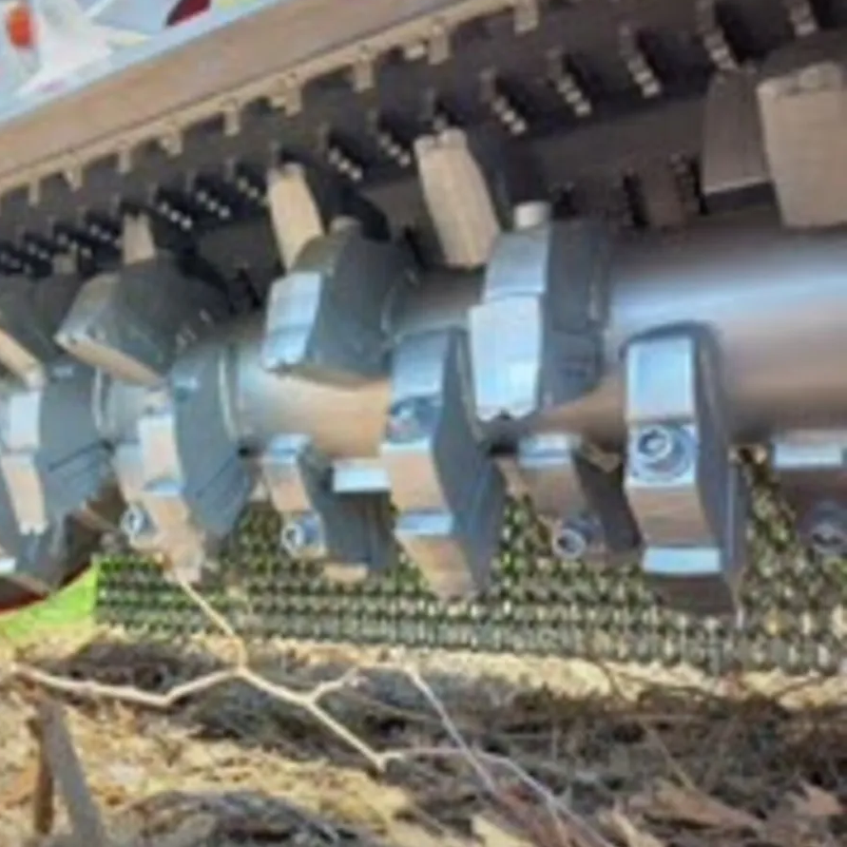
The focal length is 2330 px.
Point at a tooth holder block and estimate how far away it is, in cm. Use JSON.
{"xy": [683, 469], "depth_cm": 125.4}
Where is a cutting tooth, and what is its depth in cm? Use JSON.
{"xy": [457, 197], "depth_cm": 143.3}
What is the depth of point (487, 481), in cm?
141.6
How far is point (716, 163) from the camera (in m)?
1.318
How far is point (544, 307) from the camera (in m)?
1.314
